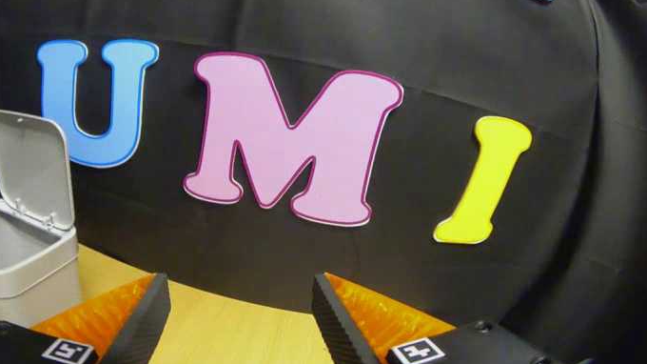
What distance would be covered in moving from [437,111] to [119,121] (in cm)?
60.0

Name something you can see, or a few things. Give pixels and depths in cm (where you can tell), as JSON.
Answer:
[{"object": "bin", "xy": [10, 263]}, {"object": "wooden table", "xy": [249, 359], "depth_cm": 48.0}]

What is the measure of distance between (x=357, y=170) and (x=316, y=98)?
0.505 ft

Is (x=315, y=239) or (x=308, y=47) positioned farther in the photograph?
(x=315, y=239)

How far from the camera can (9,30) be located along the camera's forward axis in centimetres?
34.9

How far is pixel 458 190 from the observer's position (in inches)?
21.64

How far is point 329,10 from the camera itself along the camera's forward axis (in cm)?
43.8

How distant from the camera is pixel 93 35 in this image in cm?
40.4

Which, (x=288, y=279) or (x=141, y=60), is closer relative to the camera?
(x=141, y=60)

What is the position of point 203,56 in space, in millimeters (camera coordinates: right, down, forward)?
(-198, -244, 444)

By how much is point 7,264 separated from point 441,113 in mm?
880

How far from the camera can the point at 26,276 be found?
217 mm

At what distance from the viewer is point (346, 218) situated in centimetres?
55.7

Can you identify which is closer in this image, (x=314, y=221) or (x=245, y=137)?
(x=245, y=137)

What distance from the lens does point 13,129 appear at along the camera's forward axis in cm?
27.2

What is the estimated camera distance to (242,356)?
0.481m

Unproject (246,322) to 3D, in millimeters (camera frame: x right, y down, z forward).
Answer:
(-143, 352, 579)

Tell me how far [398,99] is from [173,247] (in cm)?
56.7
